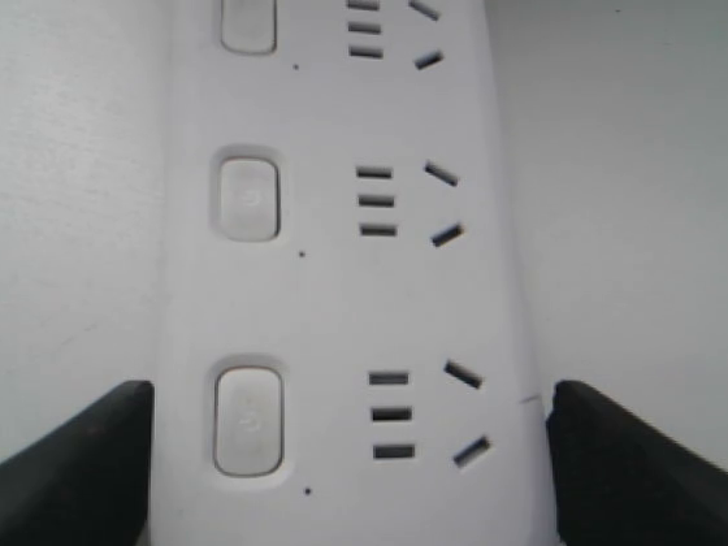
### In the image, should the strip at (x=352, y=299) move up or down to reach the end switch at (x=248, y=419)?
down

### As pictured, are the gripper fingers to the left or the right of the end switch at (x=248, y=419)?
right

